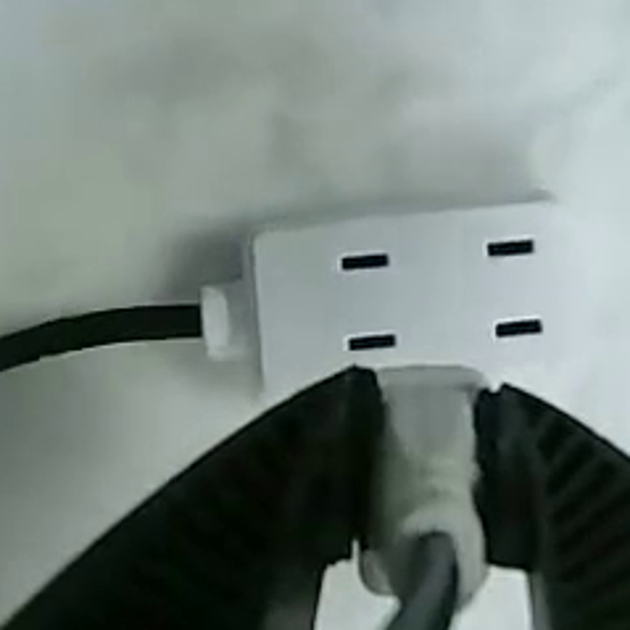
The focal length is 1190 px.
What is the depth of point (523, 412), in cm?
13.5
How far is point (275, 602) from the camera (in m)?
0.099
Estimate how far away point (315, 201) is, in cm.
20.0
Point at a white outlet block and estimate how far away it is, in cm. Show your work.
Pixel: (457, 286)
Opposite edges: (253, 312), (574, 285)
Apparent span = sqrt((574 - 253)^2 + (312 - 285)^2) = 322 px
True span: about 5.1 cm
Distance = focal length * true span / apparent span = 1190 * 5.1 / 322 = 18.8 cm
